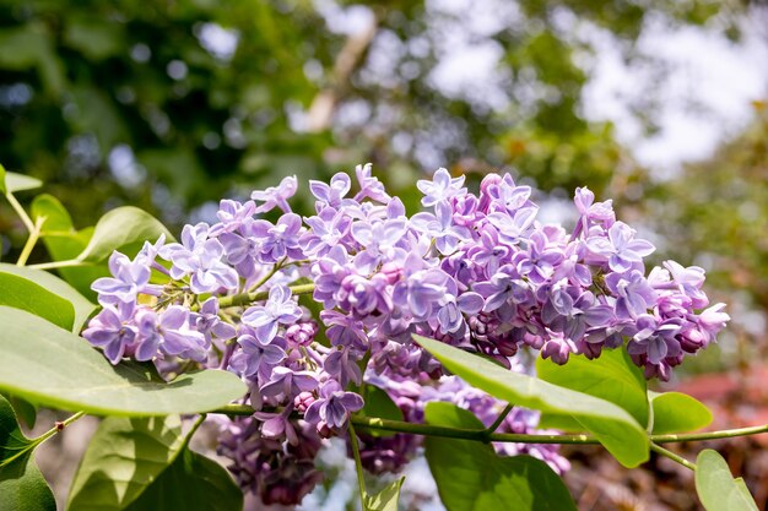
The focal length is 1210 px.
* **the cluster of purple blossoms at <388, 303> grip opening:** 76 millimetres
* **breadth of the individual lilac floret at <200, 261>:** 20 millimetres
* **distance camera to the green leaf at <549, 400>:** 249 millimetres
